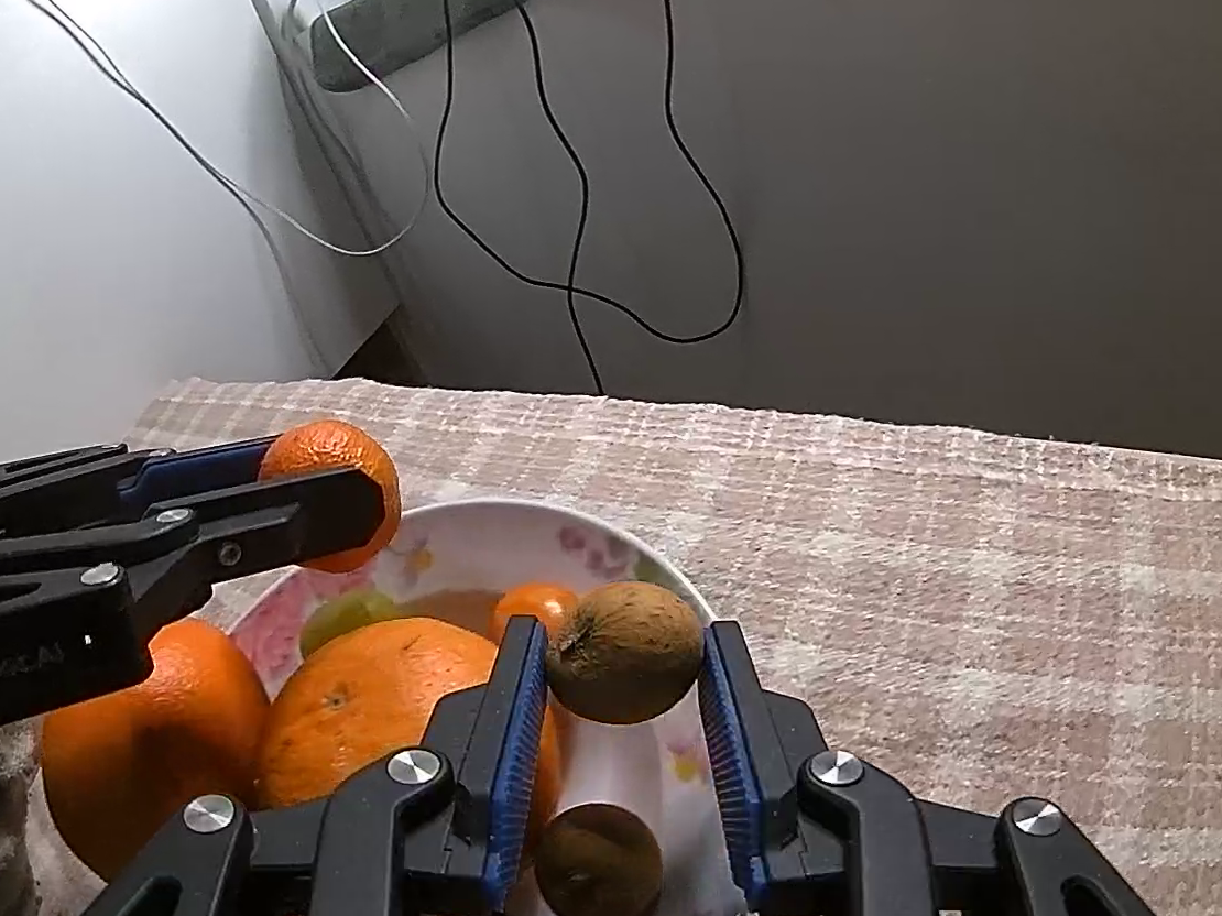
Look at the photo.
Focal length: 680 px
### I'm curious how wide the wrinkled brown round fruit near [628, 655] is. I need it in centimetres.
About 2.6 centimetres.

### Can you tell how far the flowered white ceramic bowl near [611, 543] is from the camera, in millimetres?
I'd say 176 millimetres.

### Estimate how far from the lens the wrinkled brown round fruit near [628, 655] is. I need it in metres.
It's roughly 0.107 metres from the lens.

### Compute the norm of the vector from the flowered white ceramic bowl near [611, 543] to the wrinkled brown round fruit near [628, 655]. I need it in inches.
About 2.7 inches apart.

